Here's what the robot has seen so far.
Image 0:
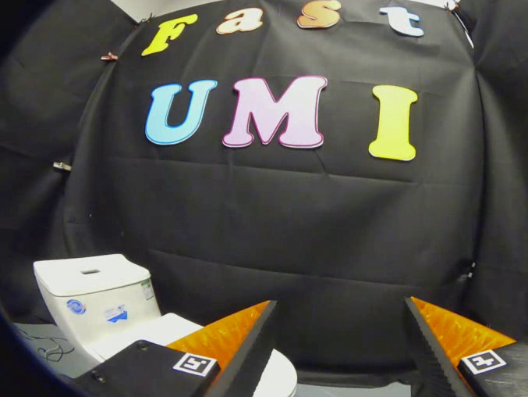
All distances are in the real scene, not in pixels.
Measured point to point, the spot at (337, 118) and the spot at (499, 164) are 59.5 centimetres apart.
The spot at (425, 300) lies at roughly 65.6 centimetres from the camera.
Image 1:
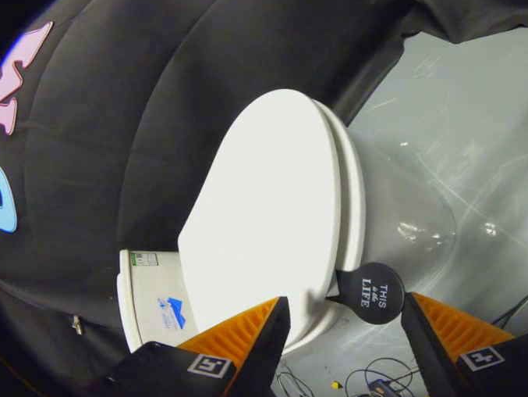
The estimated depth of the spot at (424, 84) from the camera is 46.1 centimetres.
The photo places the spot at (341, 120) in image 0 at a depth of 79.1 centimetres.
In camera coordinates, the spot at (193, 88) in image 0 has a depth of 96.5 centimetres.
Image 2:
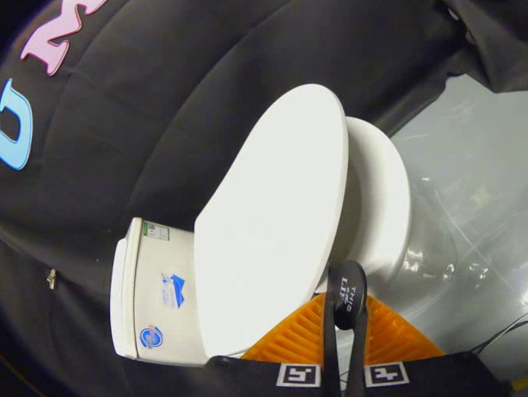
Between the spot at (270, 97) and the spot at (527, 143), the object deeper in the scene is the spot at (270, 97).
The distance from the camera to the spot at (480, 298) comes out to 30.8 centimetres.
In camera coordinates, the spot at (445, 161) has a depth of 49.0 centimetres.
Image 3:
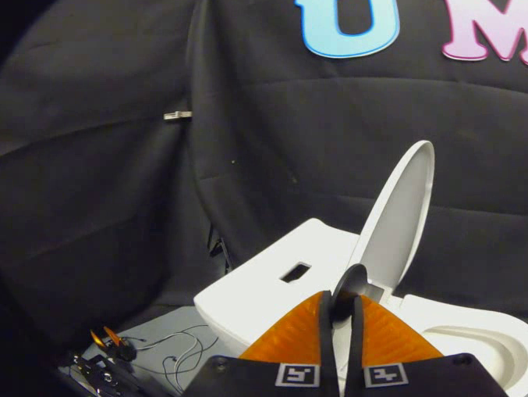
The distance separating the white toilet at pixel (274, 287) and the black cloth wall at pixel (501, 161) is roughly 61.1 centimetres.
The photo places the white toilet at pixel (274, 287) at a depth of 39.0 centimetres.
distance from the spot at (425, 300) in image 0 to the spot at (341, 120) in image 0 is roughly 75.5 centimetres
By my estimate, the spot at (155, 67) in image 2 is 50.4 centimetres from the camera.
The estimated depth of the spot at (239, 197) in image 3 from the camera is 109.2 centimetres.
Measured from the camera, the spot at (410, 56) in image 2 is 53.3 centimetres away.
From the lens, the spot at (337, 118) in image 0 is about 79.5 centimetres away.
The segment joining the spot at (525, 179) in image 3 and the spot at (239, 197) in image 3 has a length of 102.4 centimetres.
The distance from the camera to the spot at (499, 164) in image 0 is 56.6 centimetres.
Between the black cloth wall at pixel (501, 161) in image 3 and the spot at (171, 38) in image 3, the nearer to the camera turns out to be the black cloth wall at pixel (501, 161) in image 3.
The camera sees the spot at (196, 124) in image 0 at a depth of 92.9 centimetres.
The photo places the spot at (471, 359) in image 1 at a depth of 4.8 centimetres.
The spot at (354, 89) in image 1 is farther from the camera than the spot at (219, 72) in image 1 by 11.6 centimetres.
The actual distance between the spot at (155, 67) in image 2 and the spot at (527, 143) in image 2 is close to 87.6 centimetres.
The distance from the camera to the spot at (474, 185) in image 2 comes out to 40.7 centimetres.
